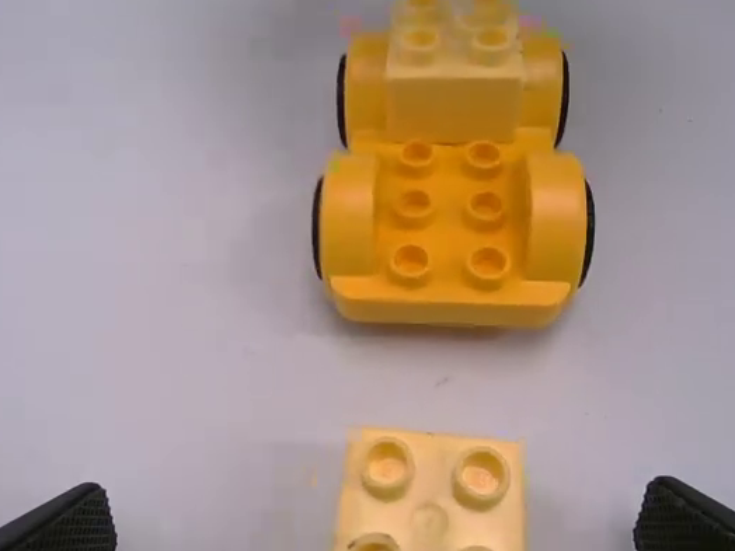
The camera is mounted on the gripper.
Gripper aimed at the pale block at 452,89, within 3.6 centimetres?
No.
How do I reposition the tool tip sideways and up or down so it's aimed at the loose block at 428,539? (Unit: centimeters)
You'd go 0.9 centimetres right and 0.2 centimetres down.
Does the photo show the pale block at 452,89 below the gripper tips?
No.
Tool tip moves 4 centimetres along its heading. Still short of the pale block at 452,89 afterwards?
Yes.
